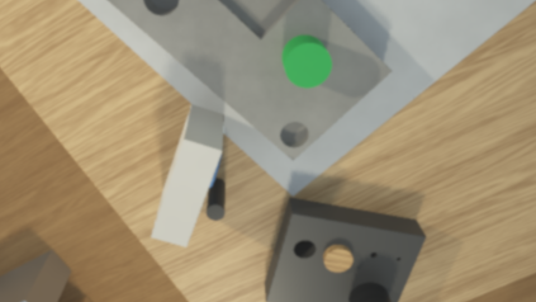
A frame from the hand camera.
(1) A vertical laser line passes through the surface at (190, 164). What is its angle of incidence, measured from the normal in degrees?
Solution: 0
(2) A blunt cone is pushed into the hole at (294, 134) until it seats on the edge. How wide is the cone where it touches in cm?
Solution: 2.5
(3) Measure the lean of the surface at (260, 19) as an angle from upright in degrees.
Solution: 90
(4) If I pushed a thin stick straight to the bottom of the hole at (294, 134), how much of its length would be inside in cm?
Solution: 0.9
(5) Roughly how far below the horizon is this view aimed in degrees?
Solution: 62
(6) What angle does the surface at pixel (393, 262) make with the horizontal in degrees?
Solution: 1
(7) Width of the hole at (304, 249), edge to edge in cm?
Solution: 2.2
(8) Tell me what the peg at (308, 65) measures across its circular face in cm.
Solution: 3.7
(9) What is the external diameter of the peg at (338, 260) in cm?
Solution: 2.8
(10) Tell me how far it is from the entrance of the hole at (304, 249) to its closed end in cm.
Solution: 2.5
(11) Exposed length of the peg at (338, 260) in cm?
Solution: 0.7
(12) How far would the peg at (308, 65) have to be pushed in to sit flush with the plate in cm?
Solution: 2.7
